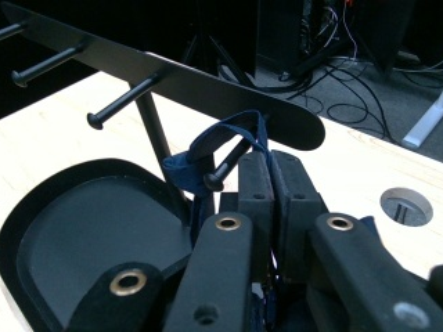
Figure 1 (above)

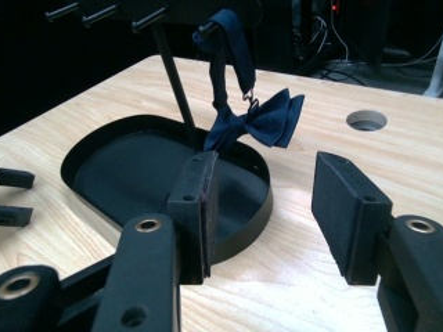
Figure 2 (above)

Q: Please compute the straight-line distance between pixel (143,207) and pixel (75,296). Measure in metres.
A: I get 0.29 meters.
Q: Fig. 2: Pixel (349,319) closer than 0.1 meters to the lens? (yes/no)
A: No.
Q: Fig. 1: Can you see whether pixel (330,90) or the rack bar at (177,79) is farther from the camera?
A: Pixel (330,90) is the more distant one.
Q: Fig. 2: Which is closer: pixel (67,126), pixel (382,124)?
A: Pixel (382,124) is nearer.
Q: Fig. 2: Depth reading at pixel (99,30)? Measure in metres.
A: 1.03 meters, roughly.
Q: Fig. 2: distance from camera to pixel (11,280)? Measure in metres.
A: The camera is 0.06 meters from pixel (11,280).
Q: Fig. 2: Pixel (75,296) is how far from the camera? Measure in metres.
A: Around 0.06 meters.
